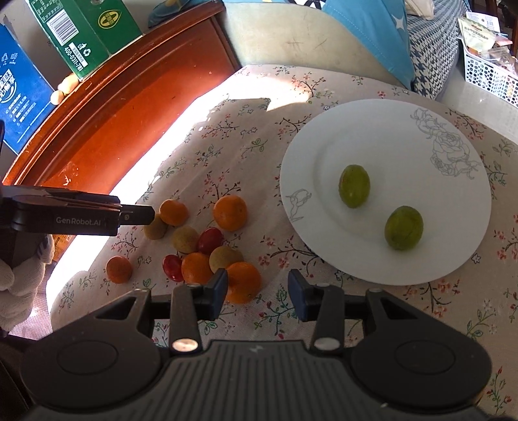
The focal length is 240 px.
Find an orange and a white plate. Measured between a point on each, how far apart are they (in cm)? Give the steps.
Orange: at (243, 282), depth ≈ 17.3 cm
White plate: at (453, 207), depth ≈ 15.4 cm
Difference across the image ≈ 18.6 cm
Depth difference = 17.3 - 15.4 = 1.9 cm
Distance = sqrt(difference across the image^2 + depth difference^2) = sqrt(18.6^2 + 1.9^2) = 18.7 cm
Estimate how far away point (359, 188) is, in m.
0.177
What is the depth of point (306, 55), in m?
0.310
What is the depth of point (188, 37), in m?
0.319
